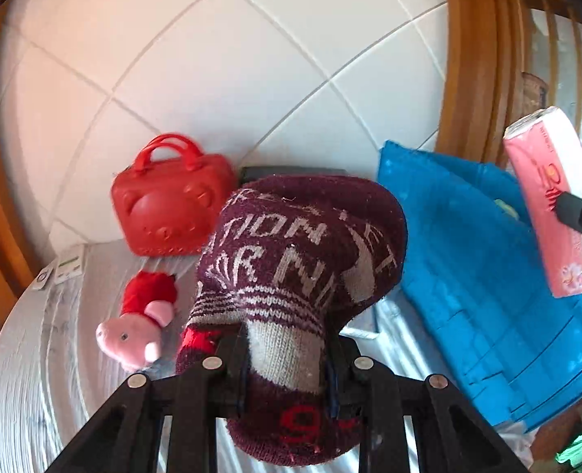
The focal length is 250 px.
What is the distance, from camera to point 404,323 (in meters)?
0.41

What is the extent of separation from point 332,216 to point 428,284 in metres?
0.35

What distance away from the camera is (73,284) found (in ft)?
1.49

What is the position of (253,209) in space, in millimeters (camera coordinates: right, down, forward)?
(-17, -12, 111)

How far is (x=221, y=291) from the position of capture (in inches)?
4.03

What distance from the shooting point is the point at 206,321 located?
9.6 centimetres

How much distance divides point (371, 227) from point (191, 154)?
17.81 inches

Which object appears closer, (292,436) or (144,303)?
(292,436)

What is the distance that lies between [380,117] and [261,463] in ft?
2.90

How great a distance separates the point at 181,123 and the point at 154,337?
1.639ft

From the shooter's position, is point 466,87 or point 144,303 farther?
point 466,87

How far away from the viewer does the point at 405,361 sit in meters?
0.35

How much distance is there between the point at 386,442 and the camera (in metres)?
0.04

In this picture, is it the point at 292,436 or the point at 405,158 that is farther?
the point at 405,158

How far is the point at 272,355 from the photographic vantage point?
75mm

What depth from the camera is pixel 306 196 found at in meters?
0.13

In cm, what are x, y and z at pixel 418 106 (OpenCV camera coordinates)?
(44.2, -45.9, 70.5)

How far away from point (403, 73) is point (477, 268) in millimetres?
688

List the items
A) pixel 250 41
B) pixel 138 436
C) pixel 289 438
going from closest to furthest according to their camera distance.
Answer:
pixel 138 436 → pixel 289 438 → pixel 250 41

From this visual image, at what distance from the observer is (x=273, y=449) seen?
60 mm

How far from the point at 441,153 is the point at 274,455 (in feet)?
3.05

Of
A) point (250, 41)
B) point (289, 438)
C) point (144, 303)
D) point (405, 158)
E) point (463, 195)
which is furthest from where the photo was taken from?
point (250, 41)

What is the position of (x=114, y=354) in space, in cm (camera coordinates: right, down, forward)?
(-26.9, 17.5, 28.0)
